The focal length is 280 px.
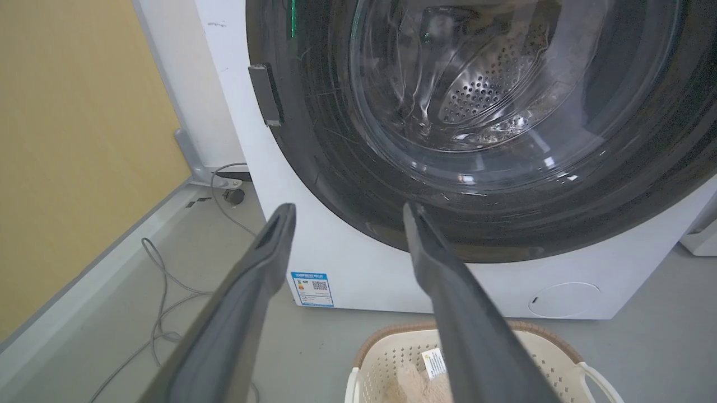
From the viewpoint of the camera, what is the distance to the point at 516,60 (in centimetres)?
31.0

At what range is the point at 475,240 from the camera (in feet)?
1.155

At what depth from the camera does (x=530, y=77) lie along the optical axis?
31.7cm

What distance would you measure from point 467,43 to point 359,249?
1.043 feet

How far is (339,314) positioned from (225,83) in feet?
1.559

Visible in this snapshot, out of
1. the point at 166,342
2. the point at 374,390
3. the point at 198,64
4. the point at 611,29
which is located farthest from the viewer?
the point at 198,64

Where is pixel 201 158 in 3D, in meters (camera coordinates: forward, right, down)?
(1.013, -0.569, -0.138)

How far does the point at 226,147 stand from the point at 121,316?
1.914ft

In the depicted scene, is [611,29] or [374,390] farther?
[374,390]

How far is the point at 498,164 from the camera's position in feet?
1.172

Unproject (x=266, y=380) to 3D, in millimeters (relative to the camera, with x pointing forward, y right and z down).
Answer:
(484, -158, 335)

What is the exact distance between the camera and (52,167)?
57.2 centimetres

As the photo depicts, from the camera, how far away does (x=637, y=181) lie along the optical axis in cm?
27.9

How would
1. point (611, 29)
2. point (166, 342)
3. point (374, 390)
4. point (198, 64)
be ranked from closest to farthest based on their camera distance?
point (611, 29) → point (374, 390) → point (166, 342) → point (198, 64)

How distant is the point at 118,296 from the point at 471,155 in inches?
34.28

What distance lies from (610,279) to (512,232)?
0.784 feet

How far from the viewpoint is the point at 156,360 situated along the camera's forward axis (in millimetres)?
533

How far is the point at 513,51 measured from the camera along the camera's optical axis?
0.305 m

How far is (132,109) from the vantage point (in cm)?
74.6

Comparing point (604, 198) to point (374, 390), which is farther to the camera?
point (374, 390)

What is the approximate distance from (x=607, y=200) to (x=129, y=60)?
1063 mm

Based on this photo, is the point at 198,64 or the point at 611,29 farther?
the point at 198,64

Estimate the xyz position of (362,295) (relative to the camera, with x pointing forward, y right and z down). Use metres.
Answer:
(0.513, 0.014, 0.189)
